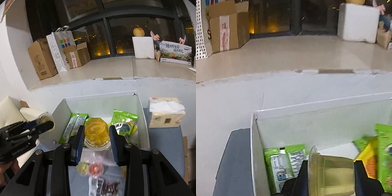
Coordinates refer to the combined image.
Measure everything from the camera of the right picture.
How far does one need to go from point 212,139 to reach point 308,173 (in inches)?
17.90

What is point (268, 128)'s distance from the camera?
11.22 inches

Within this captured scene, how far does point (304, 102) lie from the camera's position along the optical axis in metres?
0.424

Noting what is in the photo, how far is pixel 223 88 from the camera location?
0.395 metres

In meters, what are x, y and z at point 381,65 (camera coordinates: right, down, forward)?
(0.243, -0.099, 0.429)

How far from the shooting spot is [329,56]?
49.1 centimetres

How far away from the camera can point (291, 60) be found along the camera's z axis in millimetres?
459

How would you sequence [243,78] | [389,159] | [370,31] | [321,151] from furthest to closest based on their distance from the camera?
[370,31] → [243,78] → [321,151] → [389,159]

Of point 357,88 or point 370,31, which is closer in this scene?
point 357,88

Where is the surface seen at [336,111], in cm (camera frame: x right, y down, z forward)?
(7.5, 2.3, 29.3)

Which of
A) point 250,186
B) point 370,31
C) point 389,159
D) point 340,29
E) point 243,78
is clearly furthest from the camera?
point 340,29

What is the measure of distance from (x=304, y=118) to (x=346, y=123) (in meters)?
0.085

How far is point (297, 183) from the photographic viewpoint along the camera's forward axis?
0.289 feet

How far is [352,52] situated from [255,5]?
584mm

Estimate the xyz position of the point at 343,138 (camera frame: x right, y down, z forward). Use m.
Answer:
(0.100, 0.083, 0.328)

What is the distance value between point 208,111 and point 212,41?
0.365 meters

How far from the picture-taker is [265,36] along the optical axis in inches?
33.54

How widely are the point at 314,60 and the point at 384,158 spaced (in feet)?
1.028

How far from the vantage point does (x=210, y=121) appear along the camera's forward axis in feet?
1.428

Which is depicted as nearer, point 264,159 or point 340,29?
point 264,159

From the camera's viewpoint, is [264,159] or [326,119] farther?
[326,119]

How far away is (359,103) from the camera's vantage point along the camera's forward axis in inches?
11.62

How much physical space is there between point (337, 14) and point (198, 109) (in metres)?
0.792
